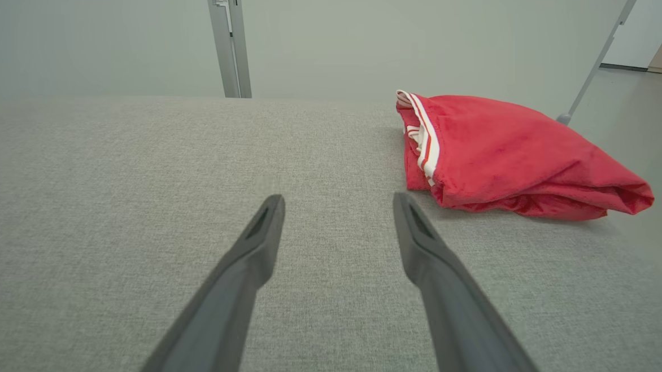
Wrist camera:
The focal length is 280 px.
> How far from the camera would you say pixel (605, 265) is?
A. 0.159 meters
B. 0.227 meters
B
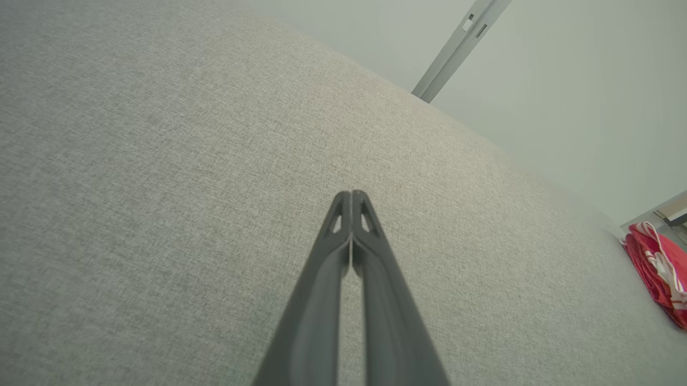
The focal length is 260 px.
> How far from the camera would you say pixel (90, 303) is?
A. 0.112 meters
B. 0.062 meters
A
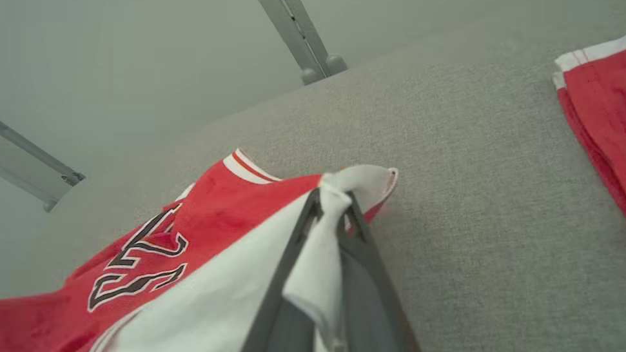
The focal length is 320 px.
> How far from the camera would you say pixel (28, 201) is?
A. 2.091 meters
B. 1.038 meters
B
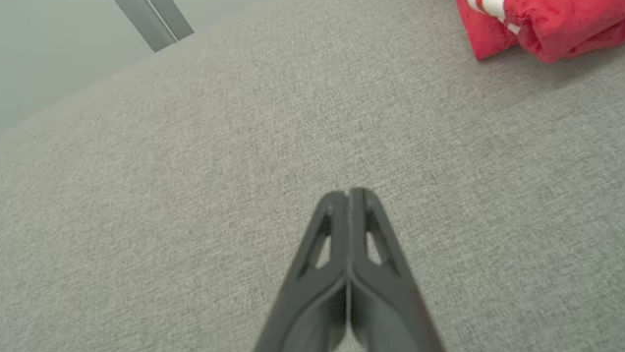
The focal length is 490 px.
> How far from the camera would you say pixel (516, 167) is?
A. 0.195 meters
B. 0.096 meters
A
